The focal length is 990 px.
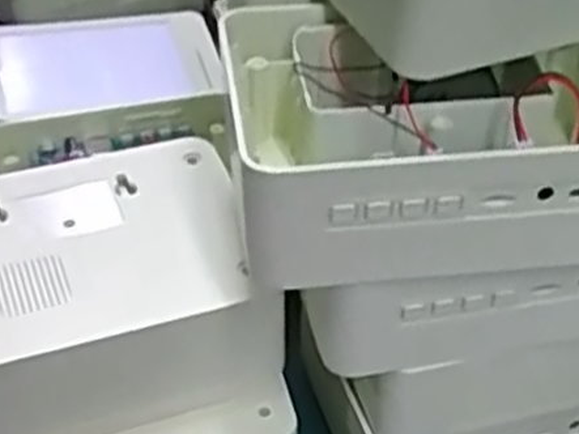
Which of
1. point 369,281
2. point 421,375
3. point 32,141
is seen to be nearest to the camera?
point 369,281

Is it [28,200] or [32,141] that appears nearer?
[28,200]

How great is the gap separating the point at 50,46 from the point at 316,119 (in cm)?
33.4

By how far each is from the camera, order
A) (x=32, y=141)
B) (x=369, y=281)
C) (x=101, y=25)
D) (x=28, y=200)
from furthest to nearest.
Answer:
(x=101, y=25)
(x=32, y=141)
(x=28, y=200)
(x=369, y=281)

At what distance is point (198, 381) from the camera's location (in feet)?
1.24

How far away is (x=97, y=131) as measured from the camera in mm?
551

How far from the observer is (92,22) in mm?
653

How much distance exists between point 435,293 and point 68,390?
0.14 metres

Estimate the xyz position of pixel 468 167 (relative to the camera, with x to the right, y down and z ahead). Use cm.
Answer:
(5.4, -1.5, 29.8)

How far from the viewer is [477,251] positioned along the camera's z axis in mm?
325

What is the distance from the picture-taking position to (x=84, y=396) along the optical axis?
1.192ft

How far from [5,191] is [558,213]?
8.59 inches

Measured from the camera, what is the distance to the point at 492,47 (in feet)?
1.11

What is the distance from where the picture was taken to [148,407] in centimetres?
37.9

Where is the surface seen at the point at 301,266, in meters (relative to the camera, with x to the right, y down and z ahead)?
(0.004, 0.016, 0.321)

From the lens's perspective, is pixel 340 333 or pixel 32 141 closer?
pixel 340 333

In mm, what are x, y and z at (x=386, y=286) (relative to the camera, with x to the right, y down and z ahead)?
(32, 23, 331)

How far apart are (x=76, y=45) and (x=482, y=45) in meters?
0.36

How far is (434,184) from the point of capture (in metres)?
0.30

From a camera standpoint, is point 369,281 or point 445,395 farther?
point 445,395

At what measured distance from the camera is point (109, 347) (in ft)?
1.14

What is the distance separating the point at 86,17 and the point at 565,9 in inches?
15.36

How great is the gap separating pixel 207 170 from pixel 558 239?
0.16 metres
